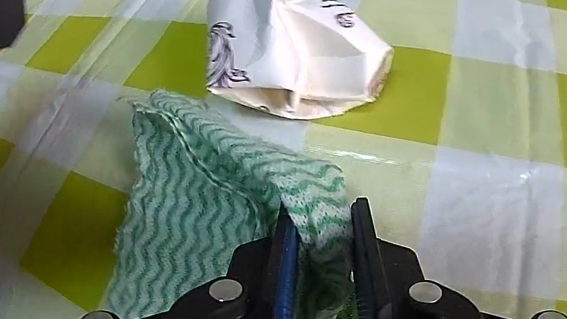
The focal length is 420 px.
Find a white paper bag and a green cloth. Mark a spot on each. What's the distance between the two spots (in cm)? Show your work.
White paper bag: at (286, 50), depth ~ 16.0 cm
Green cloth: at (212, 187), depth ~ 15.0 cm
Difference across the image ~ 5.9 cm
Depth difference = 16.0 - 15.0 = 1.0 cm
Straight-line distance = sqrt(difference across the image**2 + depth difference**2) = sqrt(5.9**2 + 1.0**2) = 6.0 cm
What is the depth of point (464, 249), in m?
0.141
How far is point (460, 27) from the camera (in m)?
0.214
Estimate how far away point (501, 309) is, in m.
0.125
